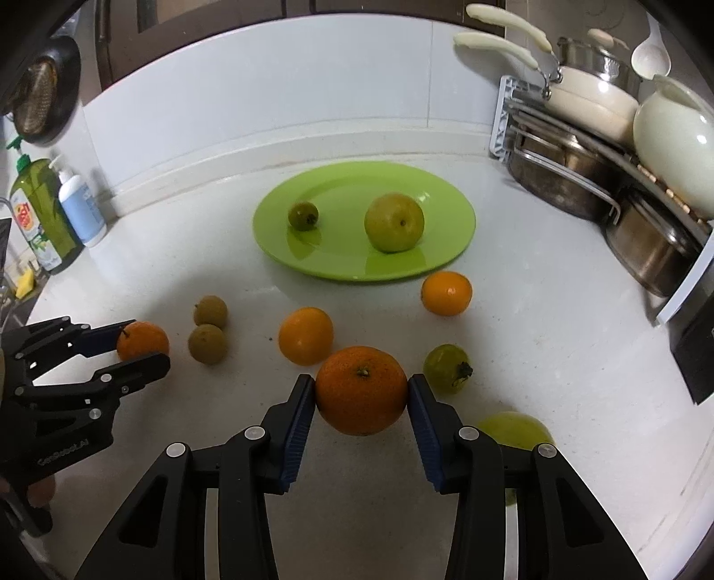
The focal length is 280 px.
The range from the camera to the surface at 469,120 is 0.374 m.
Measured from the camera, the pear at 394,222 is 0.198 m away.
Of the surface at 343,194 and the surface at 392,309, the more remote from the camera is the surface at 343,194.
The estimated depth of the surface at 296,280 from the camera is 0.219 m.
